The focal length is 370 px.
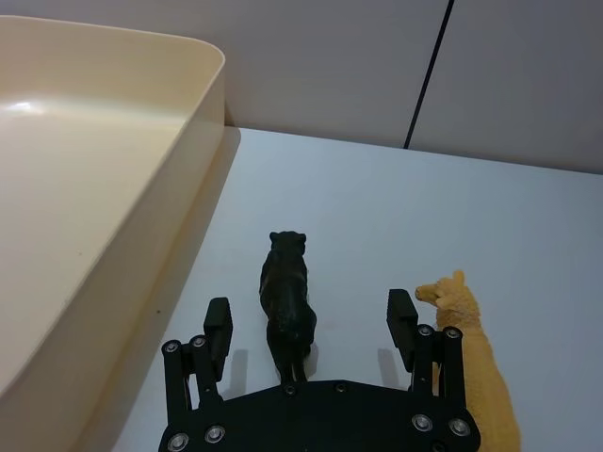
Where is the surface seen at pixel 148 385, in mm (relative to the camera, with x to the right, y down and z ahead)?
(-80, 84, 193)

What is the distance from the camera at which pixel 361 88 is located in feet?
1.131

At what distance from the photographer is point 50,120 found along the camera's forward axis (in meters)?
0.355

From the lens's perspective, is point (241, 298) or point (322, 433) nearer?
point (322, 433)

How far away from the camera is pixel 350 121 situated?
37.0 cm

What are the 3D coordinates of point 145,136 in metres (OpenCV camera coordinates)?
(-0.147, -0.086, 0.351)

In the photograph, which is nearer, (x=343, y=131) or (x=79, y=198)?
(x=79, y=198)

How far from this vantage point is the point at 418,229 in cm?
30.2

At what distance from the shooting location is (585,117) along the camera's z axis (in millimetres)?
339

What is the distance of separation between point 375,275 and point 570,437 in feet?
0.444

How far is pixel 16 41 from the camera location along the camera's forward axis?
13.13 inches

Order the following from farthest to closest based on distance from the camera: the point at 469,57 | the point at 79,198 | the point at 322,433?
the point at 469,57, the point at 79,198, the point at 322,433

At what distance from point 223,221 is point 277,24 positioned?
175mm

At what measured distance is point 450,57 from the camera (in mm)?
318

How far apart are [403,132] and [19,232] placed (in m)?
0.339

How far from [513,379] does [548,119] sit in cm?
25.5

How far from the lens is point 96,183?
303 millimetres
